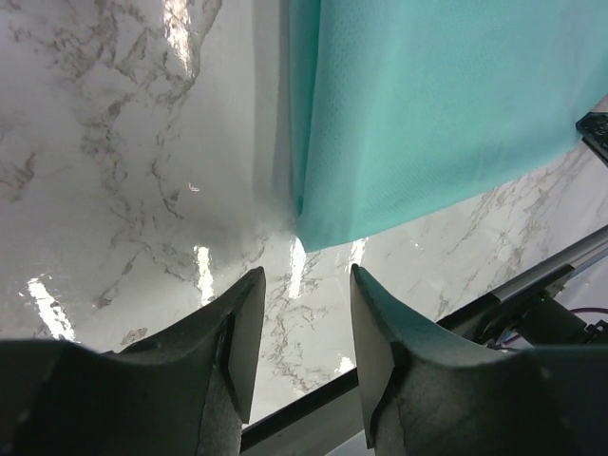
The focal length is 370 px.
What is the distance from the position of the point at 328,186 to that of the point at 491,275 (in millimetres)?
278

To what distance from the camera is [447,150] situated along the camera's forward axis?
18.1cm

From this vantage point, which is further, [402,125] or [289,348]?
[289,348]

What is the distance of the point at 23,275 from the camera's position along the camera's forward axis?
11.1 cm

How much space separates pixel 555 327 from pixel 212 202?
0.463m

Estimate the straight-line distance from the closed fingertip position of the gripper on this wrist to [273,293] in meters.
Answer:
0.040

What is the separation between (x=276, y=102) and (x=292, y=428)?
10.57 inches

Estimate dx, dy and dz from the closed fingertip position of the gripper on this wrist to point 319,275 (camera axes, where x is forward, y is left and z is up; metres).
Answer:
(0.048, -0.007, -0.006)

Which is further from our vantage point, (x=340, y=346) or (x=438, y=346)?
(x=340, y=346)

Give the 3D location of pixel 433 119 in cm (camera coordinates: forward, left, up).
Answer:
(16.4, -5.5, 4.9)

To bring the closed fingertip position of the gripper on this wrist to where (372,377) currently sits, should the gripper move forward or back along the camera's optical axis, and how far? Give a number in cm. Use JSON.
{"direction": "back", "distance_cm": 5.2}

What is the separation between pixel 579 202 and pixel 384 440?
398 mm

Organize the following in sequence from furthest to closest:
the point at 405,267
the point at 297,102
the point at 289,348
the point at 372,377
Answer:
the point at 405,267 → the point at 289,348 → the point at 297,102 → the point at 372,377

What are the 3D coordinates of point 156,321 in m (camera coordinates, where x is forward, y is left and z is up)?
(0.152, 0.063, -0.038)

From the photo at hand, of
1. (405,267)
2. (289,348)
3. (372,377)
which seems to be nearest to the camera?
(372,377)

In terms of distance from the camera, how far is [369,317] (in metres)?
0.103

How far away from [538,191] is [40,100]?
324mm

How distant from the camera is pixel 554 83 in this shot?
0.206m

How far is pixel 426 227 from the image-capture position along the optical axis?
229mm

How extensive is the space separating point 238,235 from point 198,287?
0.028 m

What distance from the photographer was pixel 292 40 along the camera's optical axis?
0.114 metres

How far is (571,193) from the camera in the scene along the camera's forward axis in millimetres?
345

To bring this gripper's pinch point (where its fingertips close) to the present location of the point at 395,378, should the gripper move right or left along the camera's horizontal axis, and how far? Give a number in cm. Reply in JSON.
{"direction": "right", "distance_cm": 1.9}

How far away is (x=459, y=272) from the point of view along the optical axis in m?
0.305

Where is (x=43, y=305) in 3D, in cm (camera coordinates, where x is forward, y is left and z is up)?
(12.0, 8.7, -2.5)

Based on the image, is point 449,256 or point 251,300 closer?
point 251,300

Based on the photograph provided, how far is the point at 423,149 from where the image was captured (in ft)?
0.560
